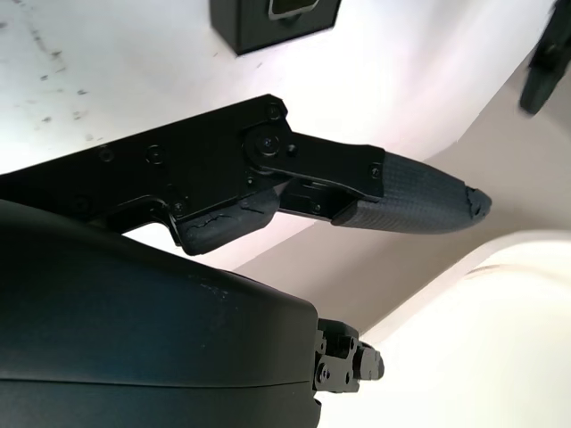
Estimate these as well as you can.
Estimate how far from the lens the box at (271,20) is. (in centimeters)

22.8 centimeters

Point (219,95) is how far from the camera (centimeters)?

30.9 centimeters

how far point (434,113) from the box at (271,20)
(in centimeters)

50.8 centimeters

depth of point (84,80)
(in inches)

9.0 inches

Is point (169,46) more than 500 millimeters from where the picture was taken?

No

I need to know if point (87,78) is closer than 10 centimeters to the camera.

No

